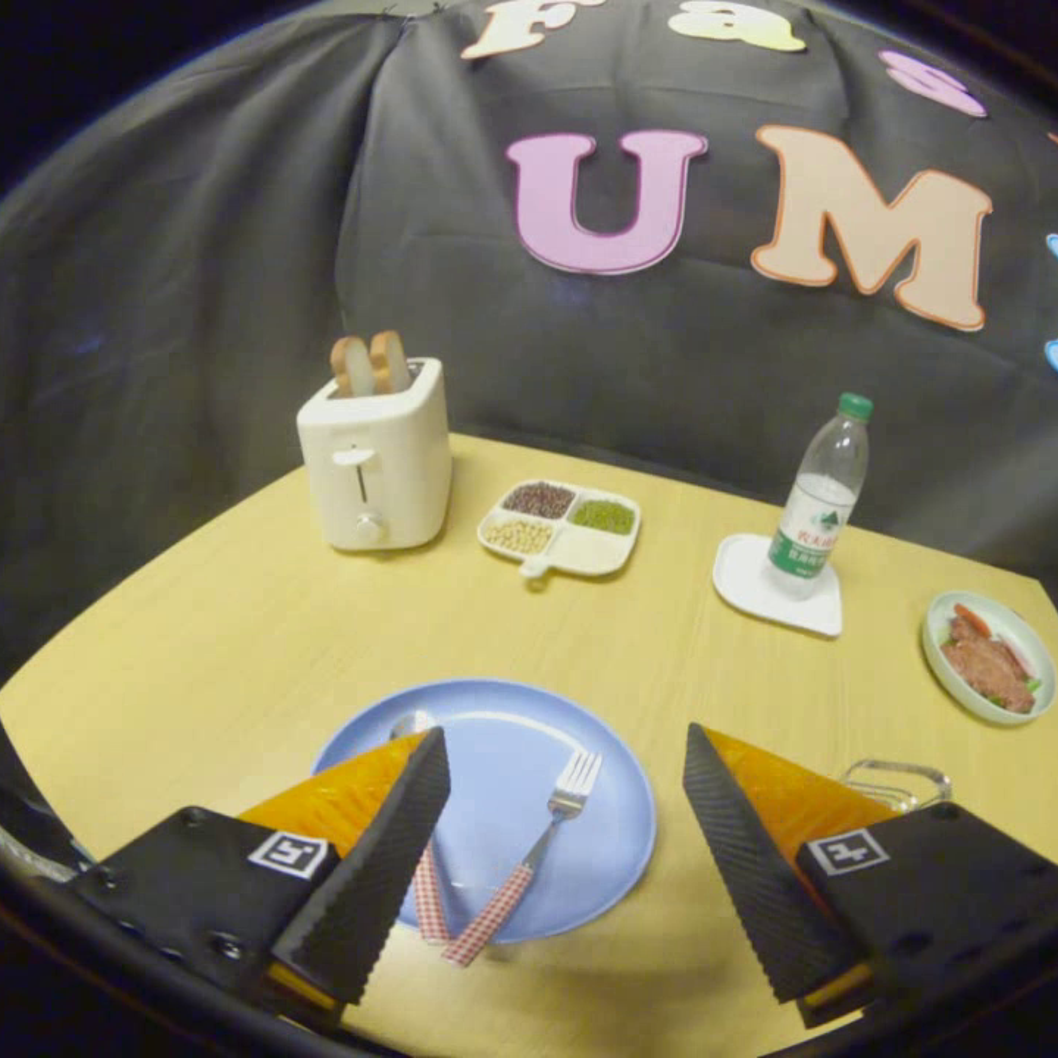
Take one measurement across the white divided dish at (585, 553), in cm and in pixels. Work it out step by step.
Physical size ≈ 16.7 cm
Edges: (485, 516), (631, 549)
Size in pixels = √((631 - 485)² + (549 - 516)²) = 150 px
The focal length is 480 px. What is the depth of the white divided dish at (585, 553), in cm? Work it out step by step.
Depth = focal length · physical size / size in pixels = 480 · 16.7 / 150 = 53.4 cm
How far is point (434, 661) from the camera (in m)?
0.36
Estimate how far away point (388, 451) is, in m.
0.41
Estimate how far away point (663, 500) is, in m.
0.62
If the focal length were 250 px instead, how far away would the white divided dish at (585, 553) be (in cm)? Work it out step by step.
Depth = focal length · physical size / size in pixels = 250 · 16.7 / 150 = 27.8 cm
